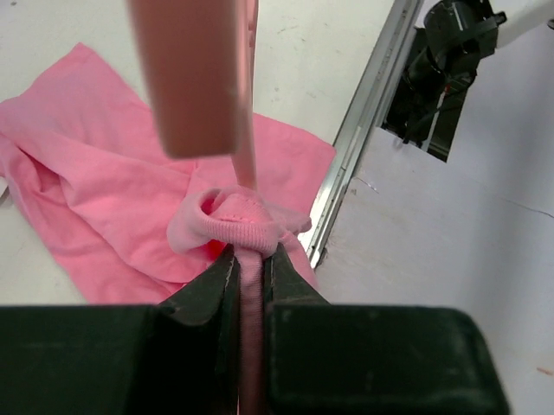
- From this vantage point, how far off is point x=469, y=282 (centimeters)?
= 46.9
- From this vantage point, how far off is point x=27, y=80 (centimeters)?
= 43.7
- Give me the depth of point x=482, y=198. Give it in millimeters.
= 508
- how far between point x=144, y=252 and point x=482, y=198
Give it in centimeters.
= 48.6
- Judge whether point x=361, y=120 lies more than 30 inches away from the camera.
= no
